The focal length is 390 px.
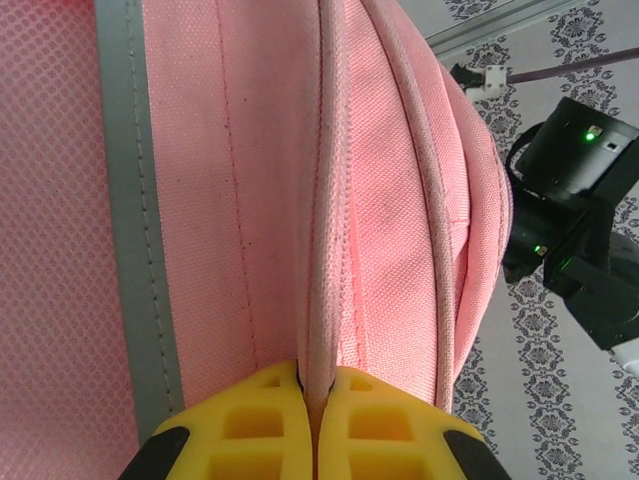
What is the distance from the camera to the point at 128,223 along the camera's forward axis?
0.090m

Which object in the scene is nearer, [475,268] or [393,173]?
[393,173]

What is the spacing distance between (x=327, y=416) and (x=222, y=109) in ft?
0.251

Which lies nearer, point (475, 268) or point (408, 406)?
point (408, 406)

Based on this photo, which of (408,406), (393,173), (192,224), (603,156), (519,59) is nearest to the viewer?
(408,406)

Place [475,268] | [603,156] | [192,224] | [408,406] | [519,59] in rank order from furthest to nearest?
[519,59] > [603,156] > [475,268] > [192,224] > [408,406]

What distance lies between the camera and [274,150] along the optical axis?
9.7 cm

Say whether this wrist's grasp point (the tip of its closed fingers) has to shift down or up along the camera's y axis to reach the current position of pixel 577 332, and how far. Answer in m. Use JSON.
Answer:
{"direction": "down", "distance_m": 0.116}

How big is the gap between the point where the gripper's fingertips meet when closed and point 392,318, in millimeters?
32

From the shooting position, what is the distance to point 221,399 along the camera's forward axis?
7.3 centimetres

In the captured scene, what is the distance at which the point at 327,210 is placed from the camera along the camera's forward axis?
3.01 inches

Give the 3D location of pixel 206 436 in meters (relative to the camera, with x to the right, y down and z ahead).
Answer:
(-0.017, 0.030, 0.061)

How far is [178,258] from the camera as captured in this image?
3.72 inches

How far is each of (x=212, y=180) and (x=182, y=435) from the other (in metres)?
0.059

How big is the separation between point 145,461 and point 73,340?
0.153ft

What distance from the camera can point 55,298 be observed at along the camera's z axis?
8.8 centimetres

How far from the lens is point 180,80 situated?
0.097 meters

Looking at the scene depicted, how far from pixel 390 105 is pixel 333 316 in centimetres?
7.1

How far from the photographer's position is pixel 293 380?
8.2 cm

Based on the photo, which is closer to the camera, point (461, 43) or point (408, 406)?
point (408, 406)

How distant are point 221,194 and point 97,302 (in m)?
0.038

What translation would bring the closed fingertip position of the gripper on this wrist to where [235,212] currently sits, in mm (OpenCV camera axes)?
(-20, -42, 6)

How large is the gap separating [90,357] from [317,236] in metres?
0.060

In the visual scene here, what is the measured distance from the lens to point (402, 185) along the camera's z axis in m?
0.118

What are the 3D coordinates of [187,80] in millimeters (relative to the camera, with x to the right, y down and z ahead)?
(-31, -41, 97)

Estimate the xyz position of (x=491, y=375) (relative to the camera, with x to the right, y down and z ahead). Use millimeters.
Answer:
(338, 249, 737)

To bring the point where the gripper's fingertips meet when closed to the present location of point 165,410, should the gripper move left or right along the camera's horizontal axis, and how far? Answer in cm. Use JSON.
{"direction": "left", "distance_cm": 3.4}
